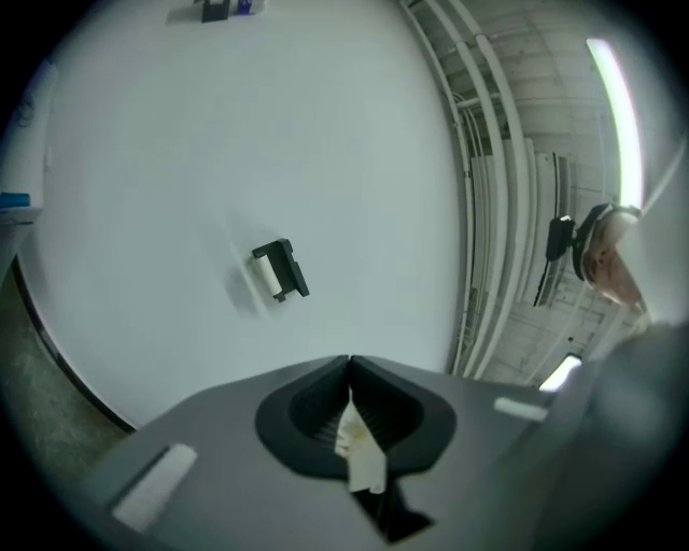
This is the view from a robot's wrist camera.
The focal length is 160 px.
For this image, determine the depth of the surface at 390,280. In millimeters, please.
723
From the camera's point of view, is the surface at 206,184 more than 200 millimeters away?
yep
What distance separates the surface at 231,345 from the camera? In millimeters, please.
431
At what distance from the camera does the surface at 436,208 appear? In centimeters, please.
84.2
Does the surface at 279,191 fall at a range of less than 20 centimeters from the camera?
nope
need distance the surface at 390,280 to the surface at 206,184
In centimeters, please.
74.8
